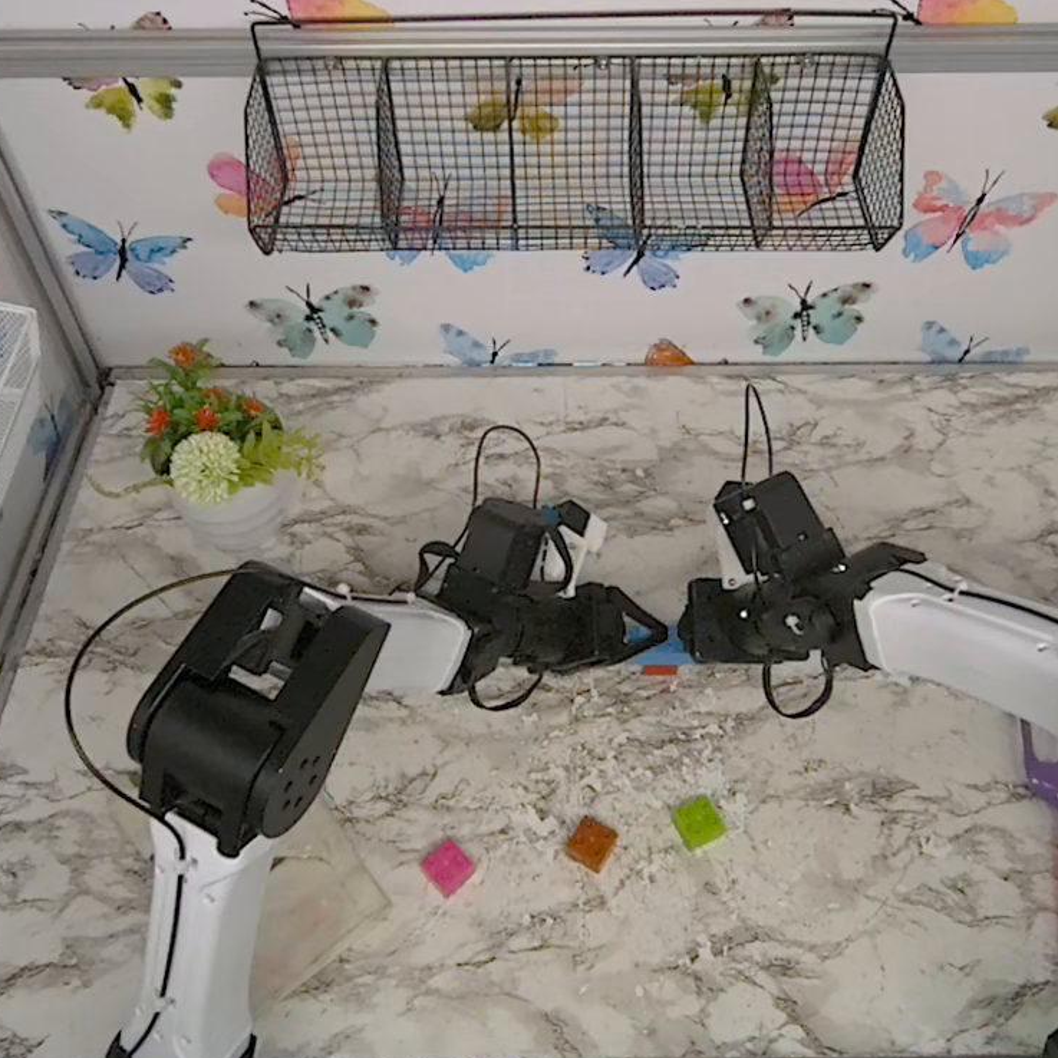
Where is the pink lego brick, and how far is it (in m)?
(448, 867), 0.863 m
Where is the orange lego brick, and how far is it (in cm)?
(590, 843), 87.5 cm
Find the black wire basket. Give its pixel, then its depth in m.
(569, 129), 0.991 m
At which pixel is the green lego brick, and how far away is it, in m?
(699, 824), 0.891 m
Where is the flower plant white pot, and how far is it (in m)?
(226, 457), 0.939 m
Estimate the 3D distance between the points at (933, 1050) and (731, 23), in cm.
85.2
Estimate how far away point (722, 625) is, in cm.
86.0
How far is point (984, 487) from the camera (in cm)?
113.7
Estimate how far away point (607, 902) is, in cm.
86.4
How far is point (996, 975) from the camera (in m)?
0.832
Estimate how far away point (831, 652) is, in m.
0.713
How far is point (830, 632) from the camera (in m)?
0.701
